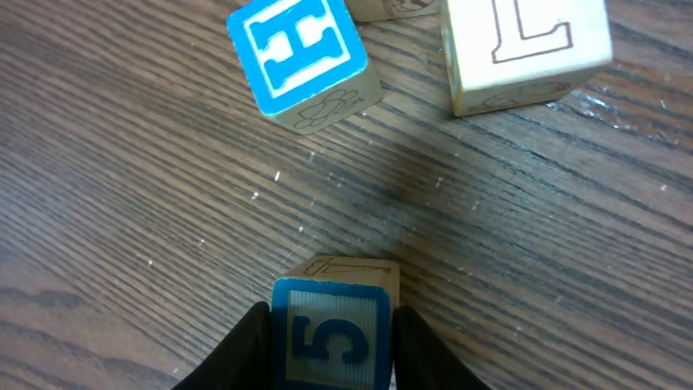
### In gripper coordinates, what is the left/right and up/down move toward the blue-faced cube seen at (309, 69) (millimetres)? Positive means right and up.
[-8, 63]

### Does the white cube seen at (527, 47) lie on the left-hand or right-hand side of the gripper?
right

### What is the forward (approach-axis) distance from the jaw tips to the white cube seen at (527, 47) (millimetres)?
10

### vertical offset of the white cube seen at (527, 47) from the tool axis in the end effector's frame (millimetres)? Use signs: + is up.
69

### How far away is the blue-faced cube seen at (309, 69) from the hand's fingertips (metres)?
0.067

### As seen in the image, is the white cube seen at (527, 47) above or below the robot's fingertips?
above

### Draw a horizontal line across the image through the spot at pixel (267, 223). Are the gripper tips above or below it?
below

